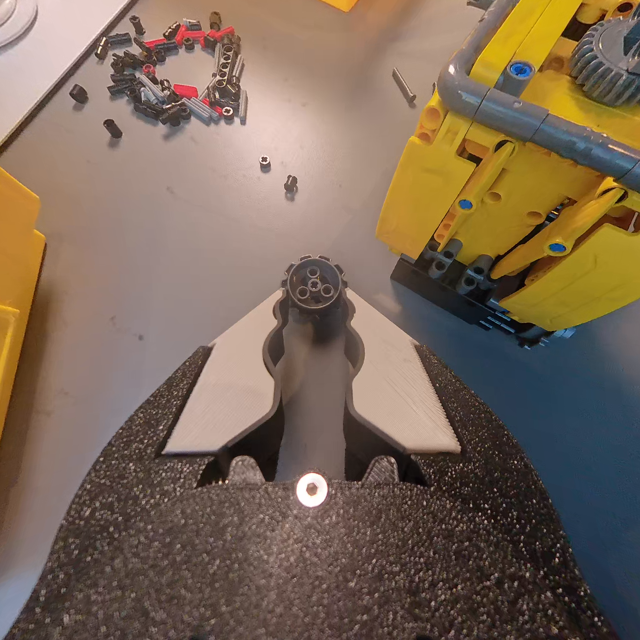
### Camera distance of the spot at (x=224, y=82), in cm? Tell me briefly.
19.0 cm, roughly.

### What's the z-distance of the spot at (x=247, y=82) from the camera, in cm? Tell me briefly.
Roughly 20.0 cm from the viewpoint.

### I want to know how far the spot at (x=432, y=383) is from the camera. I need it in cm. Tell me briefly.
Roughly 8.1 cm.

